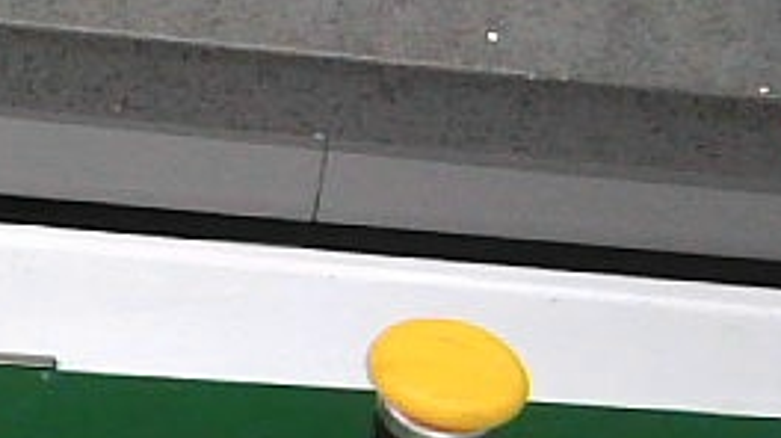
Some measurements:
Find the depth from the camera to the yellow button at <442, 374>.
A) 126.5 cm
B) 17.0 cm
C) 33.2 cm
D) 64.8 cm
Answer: C)
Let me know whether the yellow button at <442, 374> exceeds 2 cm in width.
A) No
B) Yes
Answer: B)
